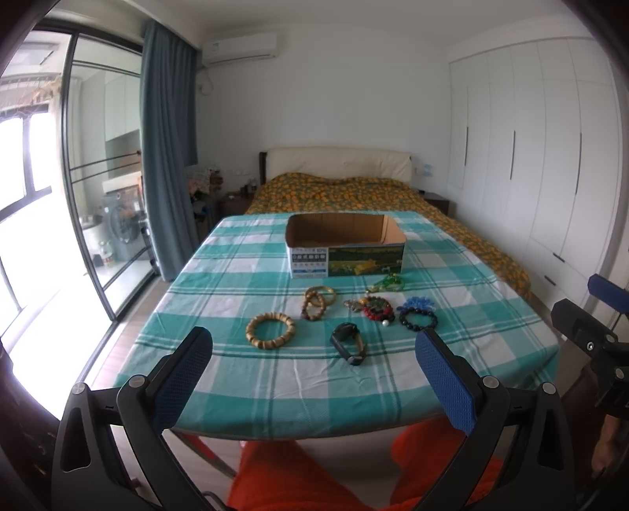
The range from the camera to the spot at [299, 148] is 2.43 meters.
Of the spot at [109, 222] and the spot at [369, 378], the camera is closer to the spot at [369, 378].
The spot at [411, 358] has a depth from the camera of 0.35 meters.
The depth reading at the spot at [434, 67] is 2.05 meters.
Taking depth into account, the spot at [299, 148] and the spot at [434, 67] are 2.13 meters apart.
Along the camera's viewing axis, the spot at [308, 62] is 2.05 meters out.
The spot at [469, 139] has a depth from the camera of 2.13 meters.
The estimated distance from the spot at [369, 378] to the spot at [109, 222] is 2.93 meters.
